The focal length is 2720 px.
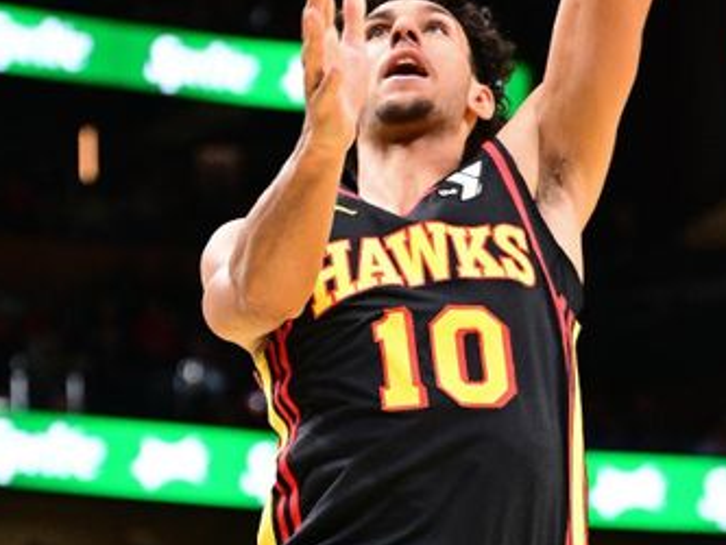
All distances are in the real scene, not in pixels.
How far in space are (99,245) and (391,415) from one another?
22.3 meters

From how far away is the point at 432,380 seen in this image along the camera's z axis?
4.63m

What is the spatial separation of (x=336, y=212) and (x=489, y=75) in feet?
1.86

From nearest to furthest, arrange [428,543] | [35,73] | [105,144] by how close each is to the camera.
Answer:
[428,543], [35,73], [105,144]

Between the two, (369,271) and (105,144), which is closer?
(369,271)

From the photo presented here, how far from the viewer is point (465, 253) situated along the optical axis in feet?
15.7

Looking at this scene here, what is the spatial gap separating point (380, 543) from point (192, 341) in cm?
1903

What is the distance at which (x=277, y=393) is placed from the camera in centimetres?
478

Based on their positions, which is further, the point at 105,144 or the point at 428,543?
the point at 105,144

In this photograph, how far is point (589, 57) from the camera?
196 inches

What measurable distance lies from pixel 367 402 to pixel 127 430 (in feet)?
54.4

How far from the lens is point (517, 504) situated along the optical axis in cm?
457

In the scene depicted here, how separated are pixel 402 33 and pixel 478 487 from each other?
3.18 feet

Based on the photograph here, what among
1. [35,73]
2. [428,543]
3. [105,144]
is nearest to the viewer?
[428,543]

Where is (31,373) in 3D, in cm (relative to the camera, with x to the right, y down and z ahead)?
(-257, 78, 2107)

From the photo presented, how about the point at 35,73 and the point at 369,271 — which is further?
the point at 35,73

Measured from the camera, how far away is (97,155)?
2911 cm

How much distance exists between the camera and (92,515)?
81.9 feet

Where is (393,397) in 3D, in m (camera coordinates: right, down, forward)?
(0.05, 0.21, 4.62)

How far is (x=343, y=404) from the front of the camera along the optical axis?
15.3ft

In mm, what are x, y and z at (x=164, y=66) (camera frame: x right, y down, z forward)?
(-1747, -1814, 23952)

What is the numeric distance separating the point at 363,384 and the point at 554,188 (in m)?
0.60

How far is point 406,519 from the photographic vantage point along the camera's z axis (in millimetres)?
4525
